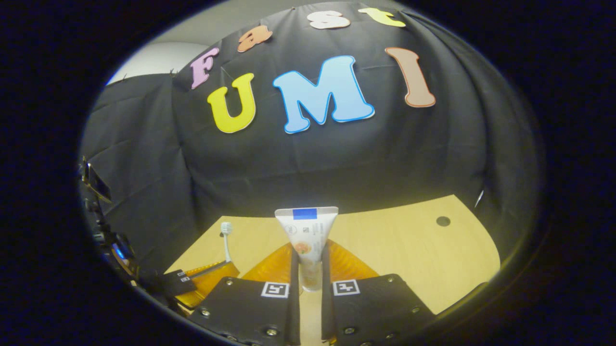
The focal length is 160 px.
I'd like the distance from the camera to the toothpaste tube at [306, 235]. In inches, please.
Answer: 4.9 inches
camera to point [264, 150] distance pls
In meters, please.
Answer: 0.663 meters
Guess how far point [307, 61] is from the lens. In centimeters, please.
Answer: 46.8 centimeters
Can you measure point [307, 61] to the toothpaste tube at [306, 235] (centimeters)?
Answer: 69.7 centimeters
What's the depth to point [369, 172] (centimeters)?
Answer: 56.4 centimeters
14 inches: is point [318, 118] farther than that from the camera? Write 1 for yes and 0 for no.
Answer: 1
